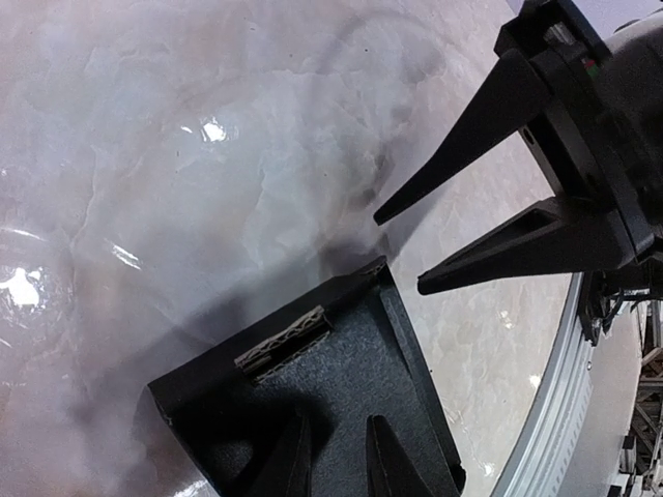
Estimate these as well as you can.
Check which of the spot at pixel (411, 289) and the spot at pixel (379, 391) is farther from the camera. The spot at pixel (411, 289).
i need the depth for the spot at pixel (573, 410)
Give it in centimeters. 29.3 cm.
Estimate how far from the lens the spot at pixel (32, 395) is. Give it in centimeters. 7.5 cm.
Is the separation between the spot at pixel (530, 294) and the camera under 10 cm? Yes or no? No.
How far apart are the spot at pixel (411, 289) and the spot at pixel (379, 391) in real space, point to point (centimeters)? 6.6 cm.
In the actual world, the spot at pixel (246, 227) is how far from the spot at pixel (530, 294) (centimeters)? 22.4 cm.
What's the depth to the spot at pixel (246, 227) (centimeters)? 12.4 cm.
